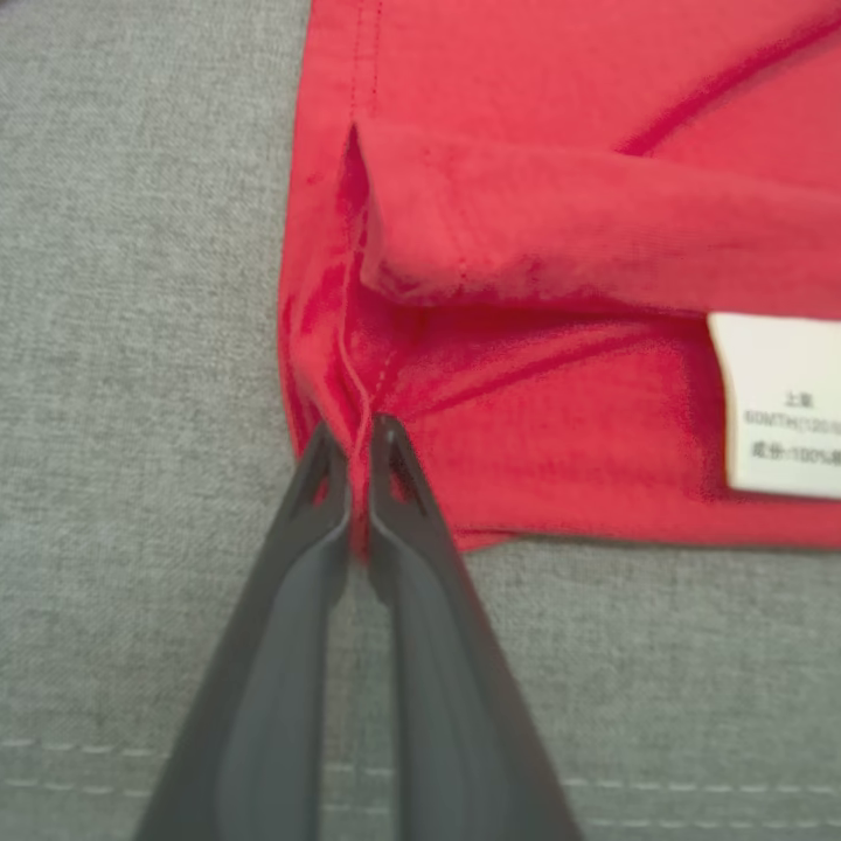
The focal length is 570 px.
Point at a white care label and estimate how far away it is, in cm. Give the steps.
Position in the image: (794, 407)
Edge pixels: (780, 318), (802, 495)
Size in the image = √((802 − 780)² + (495 − 318)²) = 178 px
Real size ≈ 3.1 cm
Depth = focal length × real size / size in the image = 570 × 3.1 / 178 = 9.9 cm
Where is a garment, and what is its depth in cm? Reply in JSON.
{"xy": [598, 171], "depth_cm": 9.9}
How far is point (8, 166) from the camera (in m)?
0.12
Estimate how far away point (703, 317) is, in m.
0.10
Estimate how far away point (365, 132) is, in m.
0.10
